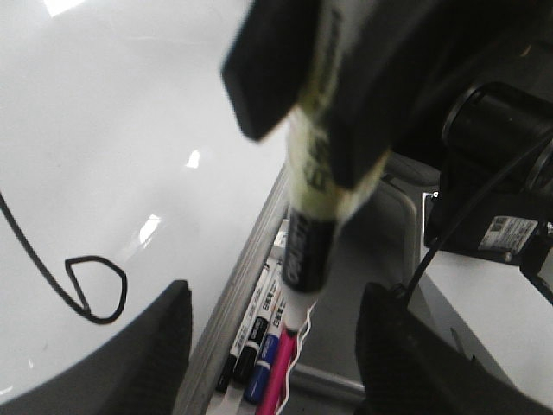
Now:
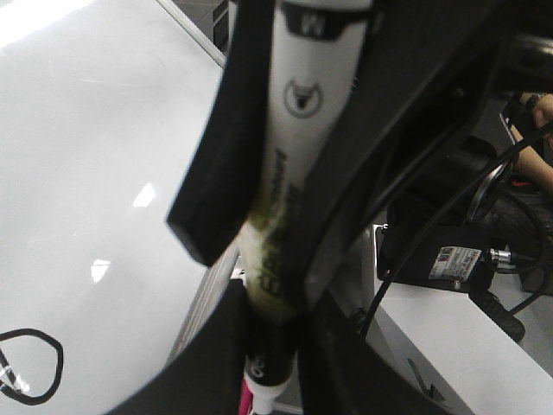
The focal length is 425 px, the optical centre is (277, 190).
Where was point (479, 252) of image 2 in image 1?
[535, 223]
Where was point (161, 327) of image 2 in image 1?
[214, 268]
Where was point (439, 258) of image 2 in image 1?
[491, 228]
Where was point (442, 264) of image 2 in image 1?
[494, 234]
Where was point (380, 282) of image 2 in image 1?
[426, 249]
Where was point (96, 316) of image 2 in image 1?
[156, 251]
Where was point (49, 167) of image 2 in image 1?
[116, 109]
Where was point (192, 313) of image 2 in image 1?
[242, 259]
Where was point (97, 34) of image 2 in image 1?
out of view
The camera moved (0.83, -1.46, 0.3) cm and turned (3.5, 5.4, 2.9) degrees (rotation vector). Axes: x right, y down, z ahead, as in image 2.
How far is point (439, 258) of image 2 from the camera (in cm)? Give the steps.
Match in image 1: (491, 228)
Lens distortion: small
Corrected for the turn = (491, 228) rotated by (-3.5, -5.4, -2.9) degrees = (446, 243)
Shift in y = 243 - 258 = -15 px
Pixels from centre = 243 - 190 = 53 px
Depth = (focal length * move down - pixels from centre * move ahead) / shift = (425 * (-1.46) - 53 * 0.3) / (-15) = (-620.5 - 15.9) / (-15) = -636.4 / (-15) = 42.4 cm
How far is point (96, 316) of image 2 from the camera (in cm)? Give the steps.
Match in image 1: (156, 251)
Lens distortion: small
Corrected for the turn = (156, 251) rotated by (-3.5, -5.4, -2.9) degrees = (114, 288)
Shift in y = 288 - 316 = -28 px
Pixels from centre = 288 - 190 = 98 px
Depth = (focal length * move down - pixels from centre * move ahead) / shift = (425 * (-1.46) - 98 * 0.3) / (-28) = (-620.5 - 29.4) / (-28) = -649.9 / (-28) = 23.2 cm
